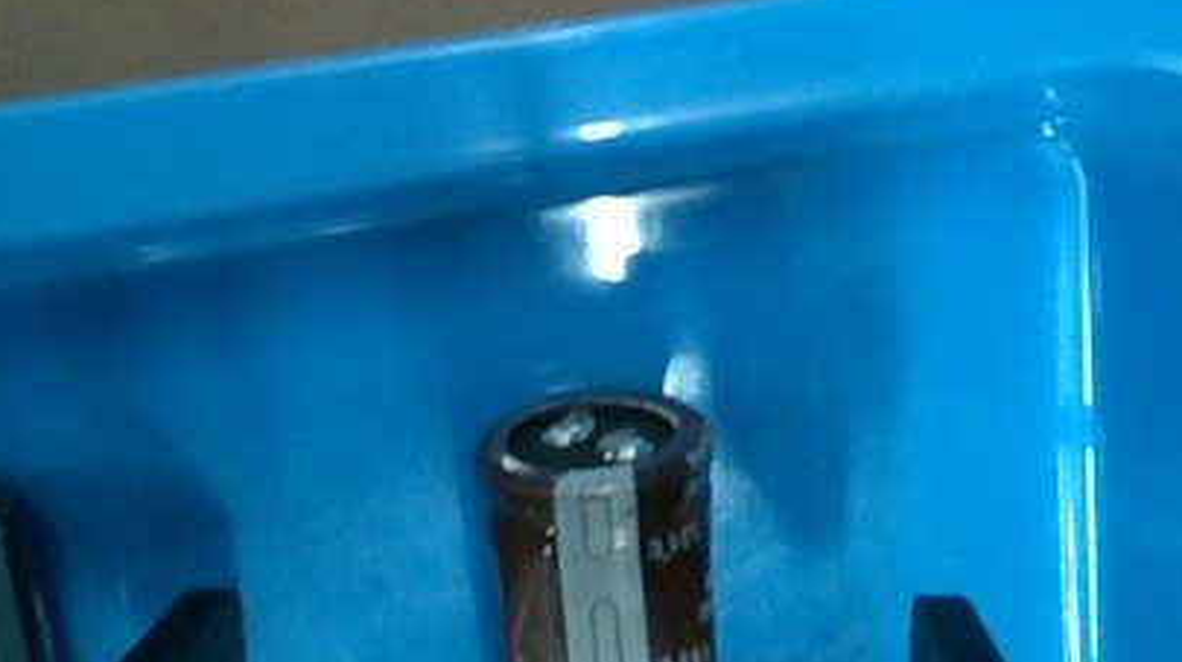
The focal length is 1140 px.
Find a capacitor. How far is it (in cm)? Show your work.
Location: (596, 479)
Opposite edges: (509, 658), (713, 648)
Size in pixels = √((713 − 509)² + (658 − 648)²) = 204 px
Real size ≈ 2.5 cm
Depth = focal length × real size ÷ size in pixels = 1140 × 2.5 ÷ 204 = 14.0 cm
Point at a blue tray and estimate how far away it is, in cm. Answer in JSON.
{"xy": [999, 249], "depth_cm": 16.4}
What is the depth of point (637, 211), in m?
0.153
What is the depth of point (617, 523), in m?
0.131
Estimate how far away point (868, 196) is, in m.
0.159
